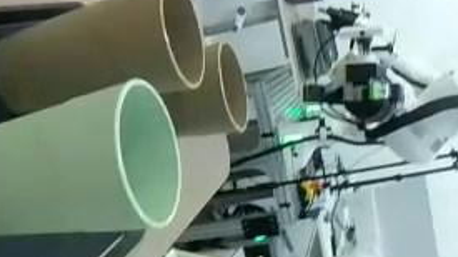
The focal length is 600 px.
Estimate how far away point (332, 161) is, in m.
2.74
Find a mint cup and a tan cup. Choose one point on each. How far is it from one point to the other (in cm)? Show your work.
Mint cup: pixel (89, 162), depth ≈ 31.6 cm
Tan cup: pixel (140, 32), depth ≈ 40.6 cm
Difference across the image ≈ 9.2 cm
Depth difference = 40.6 - 31.6 = 9.0 cm
Distance = √(difference across the image² + depth difference²) = √(9.2² + 9.0²) = 12.9 cm
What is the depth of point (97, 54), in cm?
42.2
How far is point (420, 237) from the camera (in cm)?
252.5
